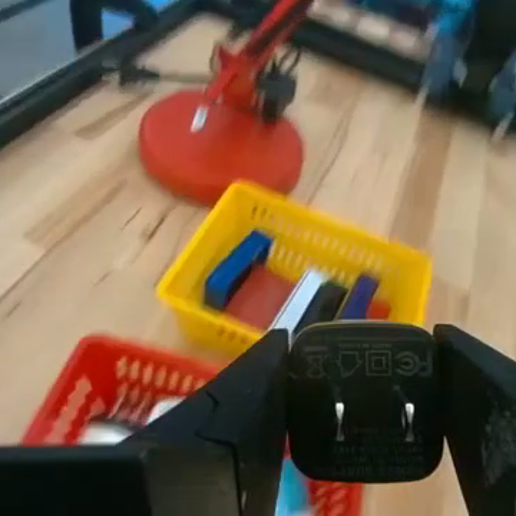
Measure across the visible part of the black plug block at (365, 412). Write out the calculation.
True size ≈ 3.2 cm
Edge pixels: (365, 321), (365, 482)
Apparent size = 482 - 321 = 161 px
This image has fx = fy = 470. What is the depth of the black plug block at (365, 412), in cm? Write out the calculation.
Distance from the camera = focal length · true size / apparent size = 470 · 3.2 / 161 = 9.3 cm
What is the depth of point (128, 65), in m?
0.464
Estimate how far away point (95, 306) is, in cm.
30.6
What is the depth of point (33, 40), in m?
1.938
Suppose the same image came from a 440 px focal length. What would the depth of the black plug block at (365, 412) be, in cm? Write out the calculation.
Distance from the camera = focal length · true size / apparent size = 440 · 3.2 / 161 = 8.7 cm
